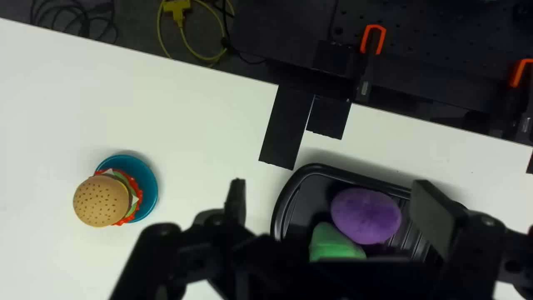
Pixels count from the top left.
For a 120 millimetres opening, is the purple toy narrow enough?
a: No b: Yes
b: Yes
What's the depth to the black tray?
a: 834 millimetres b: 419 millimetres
b: 419 millimetres
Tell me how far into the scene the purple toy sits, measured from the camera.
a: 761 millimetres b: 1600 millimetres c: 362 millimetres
c: 362 millimetres
